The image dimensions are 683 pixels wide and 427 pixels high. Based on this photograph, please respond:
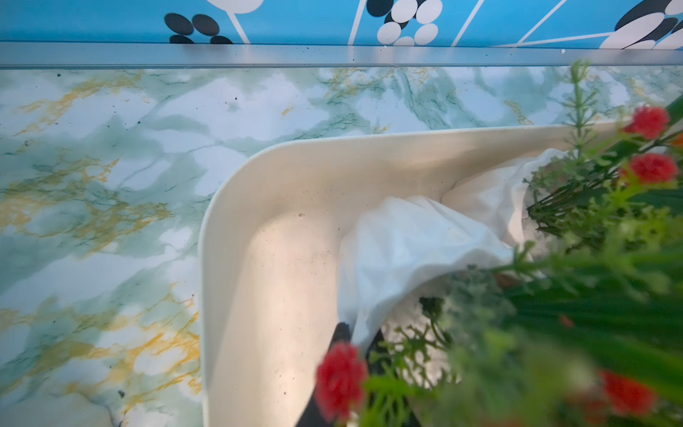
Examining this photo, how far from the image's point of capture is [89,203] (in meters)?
0.170

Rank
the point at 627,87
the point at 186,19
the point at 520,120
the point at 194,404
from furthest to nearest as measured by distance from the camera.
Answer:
the point at 627,87 → the point at 520,120 → the point at 186,19 → the point at 194,404

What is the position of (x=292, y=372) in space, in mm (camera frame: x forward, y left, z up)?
(170, 43, -114)

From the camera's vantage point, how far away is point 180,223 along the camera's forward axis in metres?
0.177

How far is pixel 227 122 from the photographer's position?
196 millimetres

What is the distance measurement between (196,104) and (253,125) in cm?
4.7

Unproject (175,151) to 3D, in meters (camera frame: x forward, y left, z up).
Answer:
(0.185, 0.138, 0.036)

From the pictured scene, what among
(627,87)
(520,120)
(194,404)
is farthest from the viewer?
(627,87)

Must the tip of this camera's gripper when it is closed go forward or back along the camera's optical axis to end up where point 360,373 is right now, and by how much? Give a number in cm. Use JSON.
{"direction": "back", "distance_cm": 2.6}

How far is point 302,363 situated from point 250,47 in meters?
0.257

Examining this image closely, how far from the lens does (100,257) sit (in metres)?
0.165

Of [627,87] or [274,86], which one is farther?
[627,87]

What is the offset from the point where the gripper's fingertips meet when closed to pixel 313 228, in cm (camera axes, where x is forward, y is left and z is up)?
(9.4, 3.1, 3.0)

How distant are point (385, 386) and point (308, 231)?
0.440 ft

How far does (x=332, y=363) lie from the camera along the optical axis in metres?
0.072

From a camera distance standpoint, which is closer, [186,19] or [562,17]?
[186,19]

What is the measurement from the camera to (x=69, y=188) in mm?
169

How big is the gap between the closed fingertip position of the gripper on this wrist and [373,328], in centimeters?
1.3

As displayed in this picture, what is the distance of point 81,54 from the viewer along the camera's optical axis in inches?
7.48

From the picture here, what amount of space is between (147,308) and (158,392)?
0.051 meters

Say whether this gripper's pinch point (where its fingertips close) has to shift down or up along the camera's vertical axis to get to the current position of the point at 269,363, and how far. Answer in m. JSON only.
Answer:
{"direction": "down", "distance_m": 0.057}

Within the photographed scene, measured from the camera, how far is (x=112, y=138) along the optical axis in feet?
0.590

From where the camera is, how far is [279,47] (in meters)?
0.227

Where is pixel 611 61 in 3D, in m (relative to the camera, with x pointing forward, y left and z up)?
(0.300, -0.327, 0.166)

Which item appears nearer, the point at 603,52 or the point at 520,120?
the point at 520,120

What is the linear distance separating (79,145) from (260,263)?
0.512 ft

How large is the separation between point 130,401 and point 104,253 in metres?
0.093
